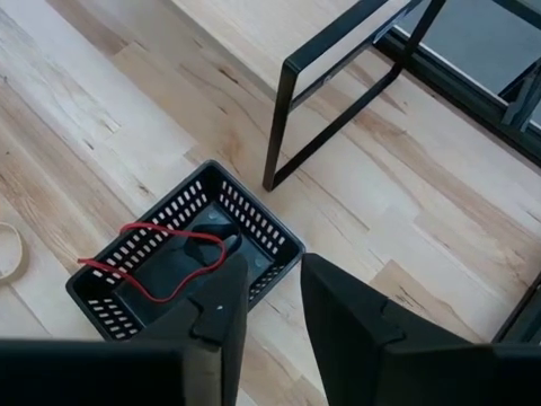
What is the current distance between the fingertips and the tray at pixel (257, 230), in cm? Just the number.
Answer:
21.7
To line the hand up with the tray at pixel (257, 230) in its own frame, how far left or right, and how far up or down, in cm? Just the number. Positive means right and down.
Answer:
(0.4, 8.0)
